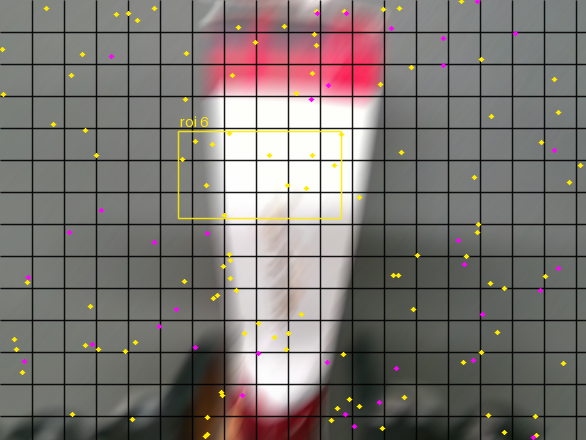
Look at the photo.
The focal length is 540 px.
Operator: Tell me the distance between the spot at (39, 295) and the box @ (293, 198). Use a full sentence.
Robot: The straight-line distance between the spot at (39, 295) and the box @ (293, 198) is 0.173 meters.
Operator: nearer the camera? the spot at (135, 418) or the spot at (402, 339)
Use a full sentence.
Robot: In the depth comparison of the spot at (135, 418) and the spot at (402, 339), the closer one is the spot at (135, 418).
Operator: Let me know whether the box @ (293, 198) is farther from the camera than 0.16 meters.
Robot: no
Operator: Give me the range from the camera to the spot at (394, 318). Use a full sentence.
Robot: From where the picture was taken, the spot at (394, 318) is about 0.237 meters away.
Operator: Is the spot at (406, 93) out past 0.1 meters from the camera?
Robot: yes
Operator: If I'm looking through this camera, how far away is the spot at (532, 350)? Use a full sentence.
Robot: The distance from the camera to the spot at (532, 350) comes out to 0.234 meters.
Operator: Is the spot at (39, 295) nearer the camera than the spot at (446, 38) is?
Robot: no
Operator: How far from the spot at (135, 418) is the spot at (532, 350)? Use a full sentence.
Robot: The distance separating the spot at (532, 350) and the spot at (135, 418) is roughly 0.181 meters.
